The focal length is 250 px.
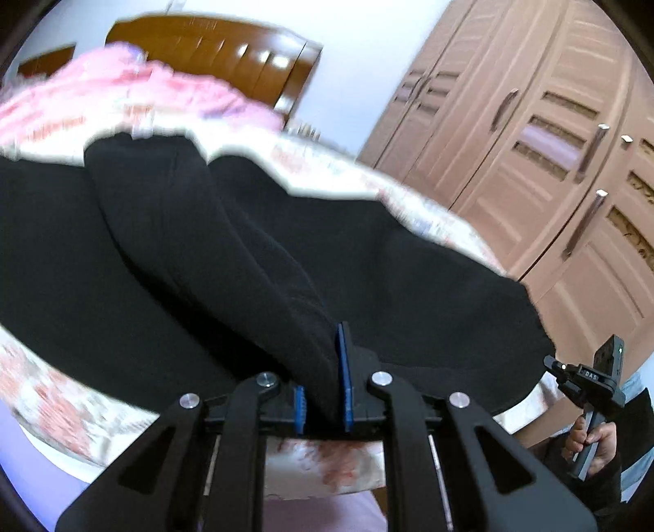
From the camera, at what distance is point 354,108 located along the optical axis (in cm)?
159.3

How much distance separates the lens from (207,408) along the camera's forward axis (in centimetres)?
6.5

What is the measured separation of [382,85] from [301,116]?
0.658 metres

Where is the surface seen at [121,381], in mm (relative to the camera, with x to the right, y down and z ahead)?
(-110, 60, 92)

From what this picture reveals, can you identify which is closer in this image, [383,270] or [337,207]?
[383,270]

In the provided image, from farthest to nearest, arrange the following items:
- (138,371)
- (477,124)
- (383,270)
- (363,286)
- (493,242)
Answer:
(477,124) > (493,242) > (383,270) > (363,286) > (138,371)

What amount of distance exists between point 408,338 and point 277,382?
0.143 meters

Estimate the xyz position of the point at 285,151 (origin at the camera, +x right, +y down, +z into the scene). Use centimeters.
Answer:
(-7.6, -22.4, 43.7)

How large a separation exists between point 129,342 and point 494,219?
2.815 feet

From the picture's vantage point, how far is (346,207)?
29.9 centimetres

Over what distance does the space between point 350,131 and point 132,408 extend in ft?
6.609

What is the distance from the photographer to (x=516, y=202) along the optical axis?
572 mm

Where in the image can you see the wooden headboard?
[212, 44]

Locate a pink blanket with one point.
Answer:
(135, 90)

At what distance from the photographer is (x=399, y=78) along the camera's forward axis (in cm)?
142.4

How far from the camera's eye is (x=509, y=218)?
594mm

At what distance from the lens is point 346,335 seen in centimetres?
10.5

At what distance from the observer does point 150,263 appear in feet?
0.444

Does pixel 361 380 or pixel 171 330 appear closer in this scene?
pixel 361 380
